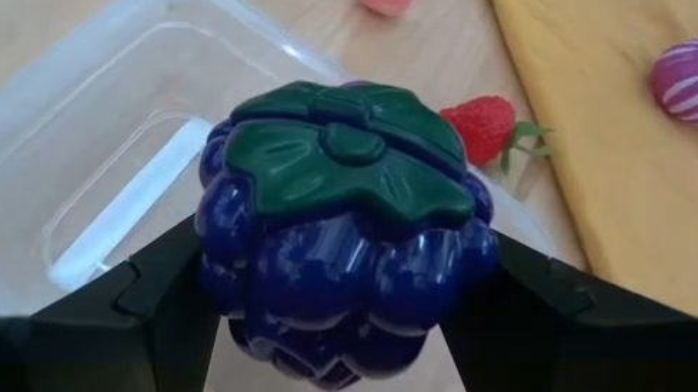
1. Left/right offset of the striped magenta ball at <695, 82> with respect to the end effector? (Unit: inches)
right: 9.2
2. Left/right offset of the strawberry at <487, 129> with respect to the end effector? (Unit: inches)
right: 3.3
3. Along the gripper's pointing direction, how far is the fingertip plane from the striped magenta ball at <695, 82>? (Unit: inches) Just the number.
6.8
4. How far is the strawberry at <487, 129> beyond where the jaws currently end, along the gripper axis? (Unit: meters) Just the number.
0.106
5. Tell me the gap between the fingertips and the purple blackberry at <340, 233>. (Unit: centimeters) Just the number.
4.3
